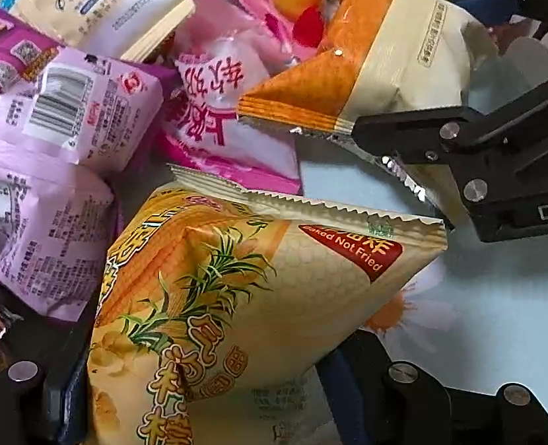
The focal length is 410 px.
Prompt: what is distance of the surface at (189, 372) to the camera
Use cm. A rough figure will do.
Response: I'd say 8 centimeters.

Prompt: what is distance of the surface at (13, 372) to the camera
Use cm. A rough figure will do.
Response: I'd say 7 centimeters.

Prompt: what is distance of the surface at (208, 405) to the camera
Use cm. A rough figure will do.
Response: I'd say 8 centimeters.

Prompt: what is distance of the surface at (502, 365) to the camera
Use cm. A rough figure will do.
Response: I'd say 15 centimeters.

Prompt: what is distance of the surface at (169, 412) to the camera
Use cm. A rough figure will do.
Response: I'd say 7 centimeters.

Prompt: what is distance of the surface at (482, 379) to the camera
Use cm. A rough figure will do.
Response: I'd say 15 centimeters.

